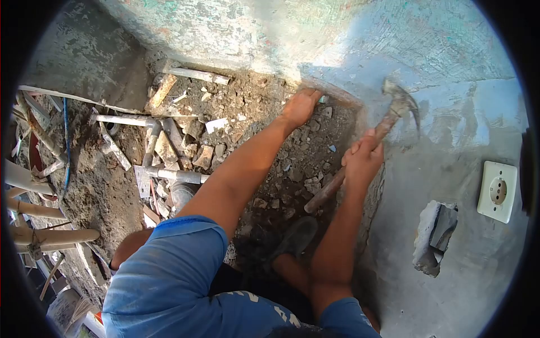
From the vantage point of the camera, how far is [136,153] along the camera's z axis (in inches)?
21.65

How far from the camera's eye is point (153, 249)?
141 mm

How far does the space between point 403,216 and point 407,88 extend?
0.282 m

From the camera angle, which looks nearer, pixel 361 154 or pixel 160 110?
pixel 361 154

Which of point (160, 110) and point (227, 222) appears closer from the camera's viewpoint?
point (227, 222)

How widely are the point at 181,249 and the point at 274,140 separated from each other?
26.6cm

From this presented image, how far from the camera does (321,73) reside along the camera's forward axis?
37.3 centimetres

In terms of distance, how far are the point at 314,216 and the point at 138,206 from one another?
2.392 ft

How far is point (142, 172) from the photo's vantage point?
0.546 metres

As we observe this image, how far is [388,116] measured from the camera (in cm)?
24.3

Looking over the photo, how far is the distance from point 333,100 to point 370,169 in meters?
0.341

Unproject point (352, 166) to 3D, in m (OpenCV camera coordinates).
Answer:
(0.147, -0.010, 0.287)

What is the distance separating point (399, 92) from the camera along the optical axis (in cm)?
21.5

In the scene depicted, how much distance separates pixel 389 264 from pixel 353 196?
0.214m

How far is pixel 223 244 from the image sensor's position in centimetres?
21.1

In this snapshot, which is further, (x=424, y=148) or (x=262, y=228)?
(x=262, y=228)

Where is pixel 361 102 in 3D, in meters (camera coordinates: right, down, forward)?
(0.281, -0.214, 0.444)

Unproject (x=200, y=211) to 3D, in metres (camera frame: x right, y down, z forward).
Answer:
(-0.098, 0.055, 0.229)

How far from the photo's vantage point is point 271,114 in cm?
52.9

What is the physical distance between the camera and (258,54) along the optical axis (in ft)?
1.177

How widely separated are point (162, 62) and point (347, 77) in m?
0.584
